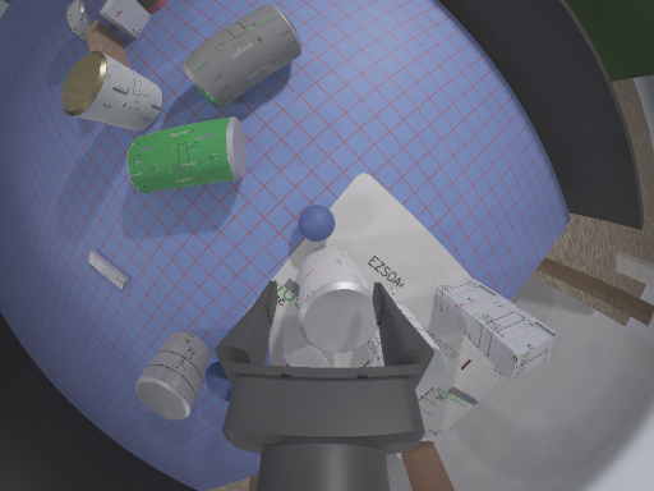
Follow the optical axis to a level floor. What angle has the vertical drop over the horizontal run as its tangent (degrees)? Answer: 75 deg
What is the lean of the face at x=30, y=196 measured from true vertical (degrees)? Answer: 90 deg
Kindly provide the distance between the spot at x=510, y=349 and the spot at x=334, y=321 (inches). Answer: 6 inches
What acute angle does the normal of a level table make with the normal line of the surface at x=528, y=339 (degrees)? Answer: 90 deg
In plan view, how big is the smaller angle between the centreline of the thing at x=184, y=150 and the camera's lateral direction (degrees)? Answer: 3 deg
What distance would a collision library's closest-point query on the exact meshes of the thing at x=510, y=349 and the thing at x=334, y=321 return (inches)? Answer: 5 inches
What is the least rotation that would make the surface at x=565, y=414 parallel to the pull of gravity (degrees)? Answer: 0 deg
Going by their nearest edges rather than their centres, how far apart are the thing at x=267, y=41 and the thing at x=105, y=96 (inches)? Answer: 2 inches
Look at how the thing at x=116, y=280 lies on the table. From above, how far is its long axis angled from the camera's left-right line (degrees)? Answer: 33 deg
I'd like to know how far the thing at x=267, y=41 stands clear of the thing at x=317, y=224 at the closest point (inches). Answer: 6 inches
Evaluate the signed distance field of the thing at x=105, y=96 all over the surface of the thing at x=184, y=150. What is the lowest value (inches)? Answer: 1 inch
